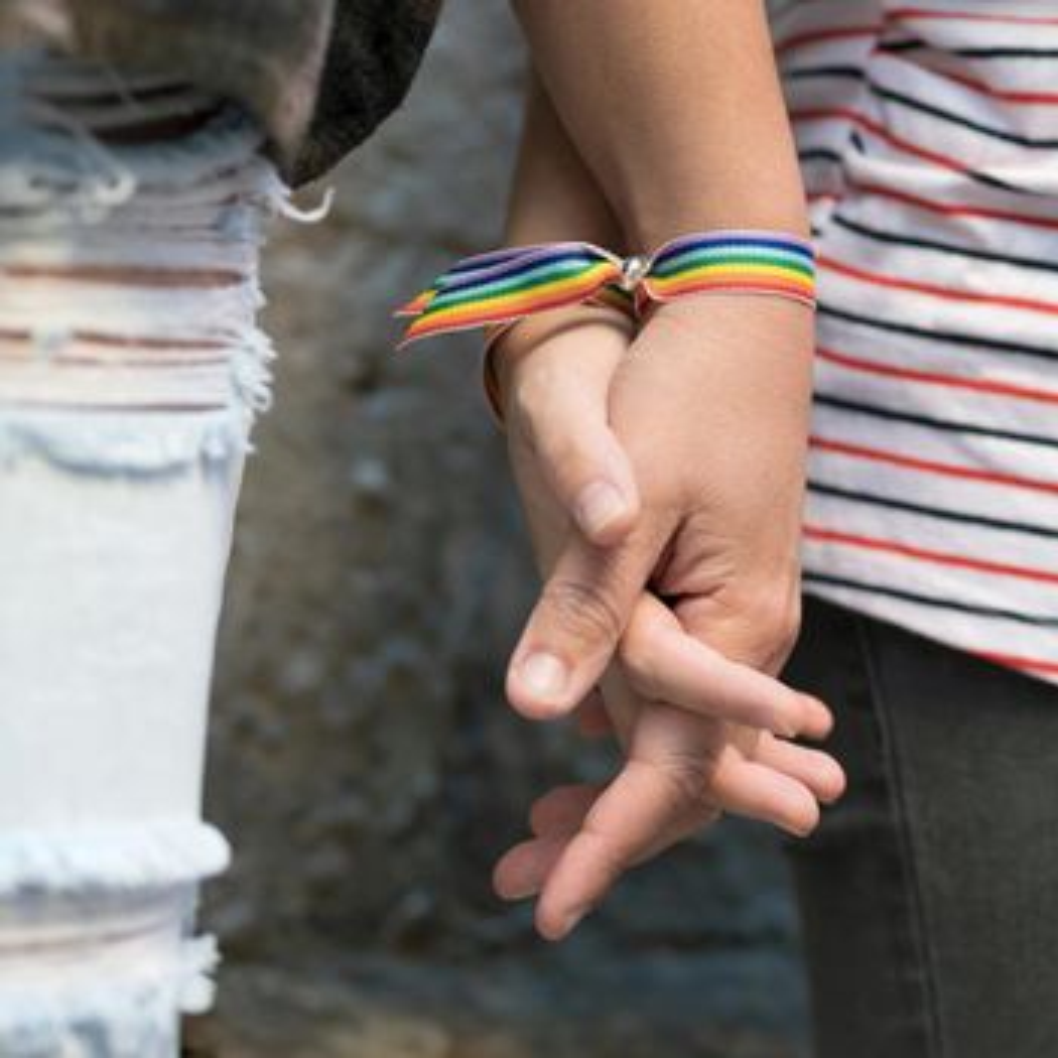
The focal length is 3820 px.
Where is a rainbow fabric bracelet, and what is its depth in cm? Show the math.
Location: (609, 279)
Endpoints: (397, 312), (814, 255)
Span in the image = √((814 − 397)² + (312 − 255)²) = 421 px
Physical span ≈ 13.0 cm
Distance = focal length × physical span / span in the image = 3820 × 13.0 / 421 = 118.0 cm
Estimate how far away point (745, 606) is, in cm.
115.5
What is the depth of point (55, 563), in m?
0.937
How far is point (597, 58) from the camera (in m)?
1.164
